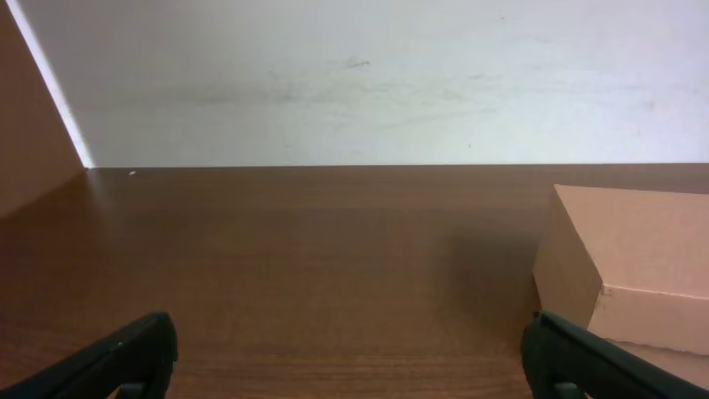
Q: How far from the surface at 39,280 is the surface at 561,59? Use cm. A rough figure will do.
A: It comes to 73 centimeters.
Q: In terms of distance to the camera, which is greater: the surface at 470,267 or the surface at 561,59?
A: The surface at 561,59 is the more distant one.
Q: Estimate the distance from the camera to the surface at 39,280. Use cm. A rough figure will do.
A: It's roughly 40 centimeters from the lens.
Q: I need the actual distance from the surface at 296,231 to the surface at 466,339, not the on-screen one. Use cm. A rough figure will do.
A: I get 25 centimeters.
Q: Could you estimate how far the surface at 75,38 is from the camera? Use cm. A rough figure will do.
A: Its depth is about 57 centimeters.
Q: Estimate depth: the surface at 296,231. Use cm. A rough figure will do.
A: 46 centimeters or so.
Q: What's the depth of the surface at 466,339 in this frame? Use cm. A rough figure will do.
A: That's 30 centimeters.
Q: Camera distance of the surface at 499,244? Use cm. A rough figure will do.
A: Roughly 42 centimeters from the viewpoint.
